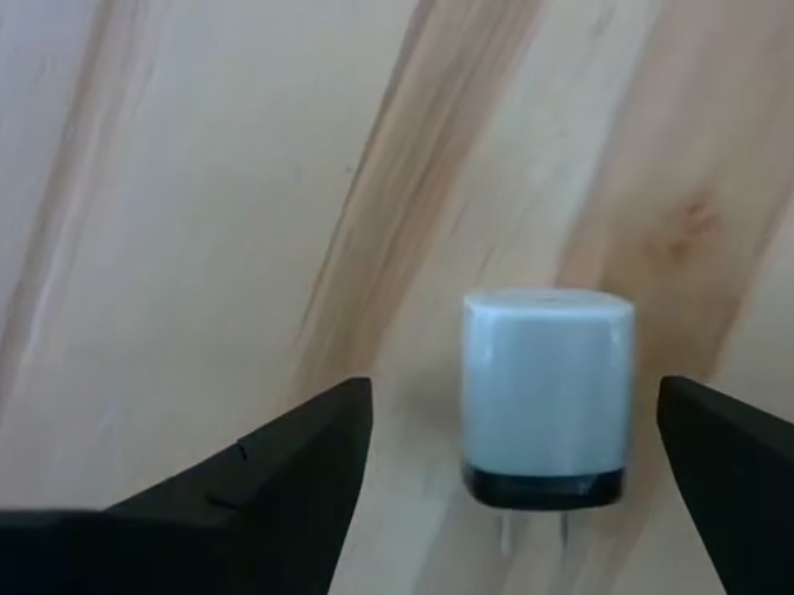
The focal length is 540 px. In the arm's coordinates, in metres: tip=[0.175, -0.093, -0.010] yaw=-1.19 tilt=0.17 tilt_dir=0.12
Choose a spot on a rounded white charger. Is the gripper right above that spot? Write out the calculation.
Rounded white charger: pixel (545, 397)
Spot straight below the gripper: (520, 395)
Error right in the picture ≈ 0.000 m
Error up in the picture ≈ 0.009 m
Picture right, in the arm's axes = (cos(yaw), sin(yaw)) = (cos(-1.19), sin(-1.19)) = (0.372, -0.928)
Picture up, in the arm's axes = (-sin(yaw), cos(yaw)) = (0.928, 0.372)
Move = error right × picture right + error up × picture up = 0.000 × (0.372, -0.928) + 0.009 × (0.928, 0.372) = (0.008, 0.003) m
Goal = tip + move = (0.175, -0.093) + (0.008, 0.003) = (0.183, -0.090) m
Length of the move = √(0.008² + 0.003²) = 0.009 m
Lined up (within 0.02 m)? 0.009 < 0.02, so yes
